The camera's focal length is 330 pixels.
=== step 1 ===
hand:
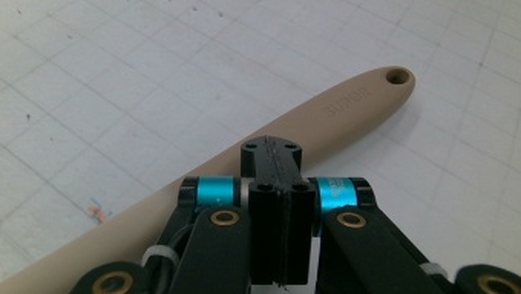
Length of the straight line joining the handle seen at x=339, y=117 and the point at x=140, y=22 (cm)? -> around 11.1 cm
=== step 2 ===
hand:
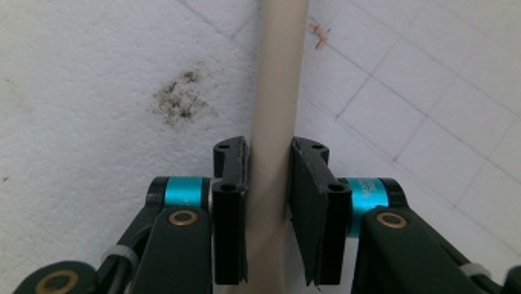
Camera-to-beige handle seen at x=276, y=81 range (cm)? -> around 9.6 cm
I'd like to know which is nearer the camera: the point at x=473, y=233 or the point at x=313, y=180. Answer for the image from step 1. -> the point at x=313, y=180
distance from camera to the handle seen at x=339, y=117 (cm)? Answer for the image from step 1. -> around 12.3 cm
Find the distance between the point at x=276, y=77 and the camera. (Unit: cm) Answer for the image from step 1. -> around 15.7 cm
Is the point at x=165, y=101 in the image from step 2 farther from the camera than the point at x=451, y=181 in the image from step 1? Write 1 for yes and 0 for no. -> 0
